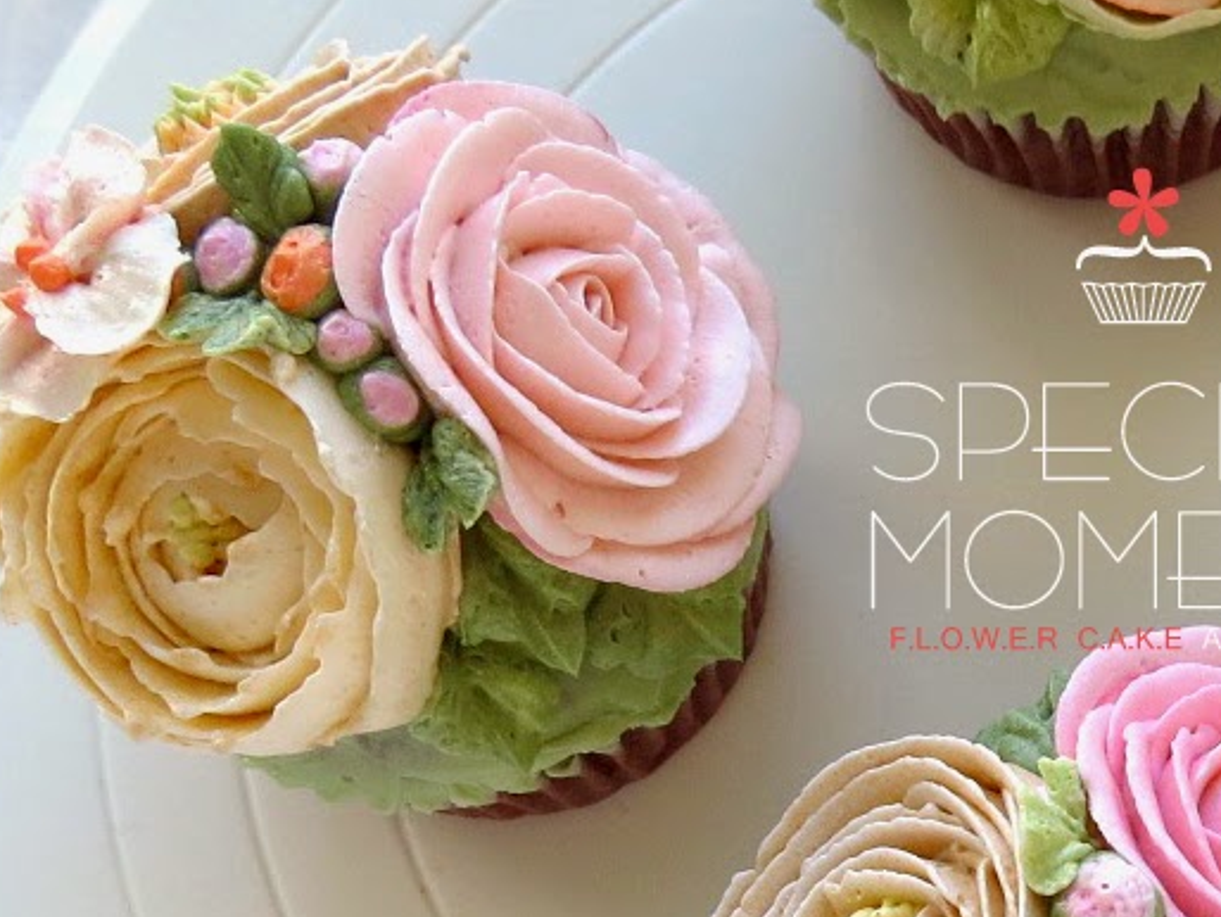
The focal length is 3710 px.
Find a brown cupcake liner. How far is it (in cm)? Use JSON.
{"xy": [1124, 148], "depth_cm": 45.8}
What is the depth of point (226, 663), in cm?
39.6
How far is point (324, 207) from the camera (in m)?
0.395
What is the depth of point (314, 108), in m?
0.405
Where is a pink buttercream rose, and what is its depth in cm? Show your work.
Location: (576, 331)
Endpoints: (405, 108), (742, 554)
Apparent size = √((742 − 405)² + (554 − 108)²) = 559 px
True size ≈ 6.0 cm
Depth = focal length × true size ÷ apparent size = 3710 × 6.0 ÷ 559 = 39.8 cm
